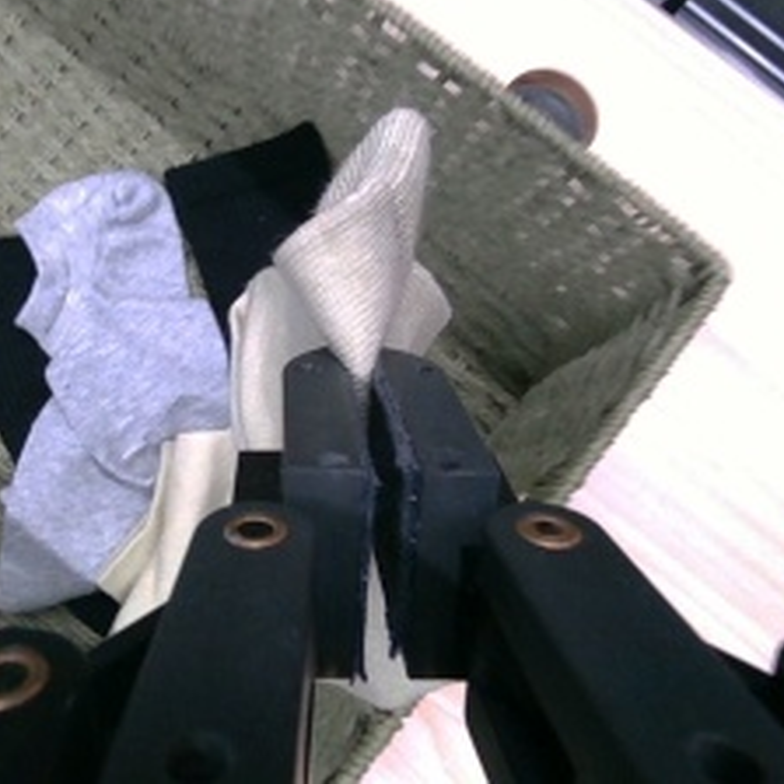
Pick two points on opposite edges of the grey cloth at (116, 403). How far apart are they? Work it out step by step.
Actual size ≈ 16.5 cm
Endpoints: (106, 564), (132, 173)
Size in the image = √((132 − 106)² + (564 − 173)²) = 392 px
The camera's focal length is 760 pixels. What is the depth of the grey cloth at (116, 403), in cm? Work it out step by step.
Distance = focal length × actual size / size in the image = 760 × 16.5 / 392 = 32.0 cm
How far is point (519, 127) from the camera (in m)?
0.250
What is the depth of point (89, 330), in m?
0.313
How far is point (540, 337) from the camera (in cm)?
34.9
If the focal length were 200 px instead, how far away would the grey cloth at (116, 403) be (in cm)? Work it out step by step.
Distance = focal length × actual size / size in the image = 200 × 16.5 / 392 = 8.4 cm
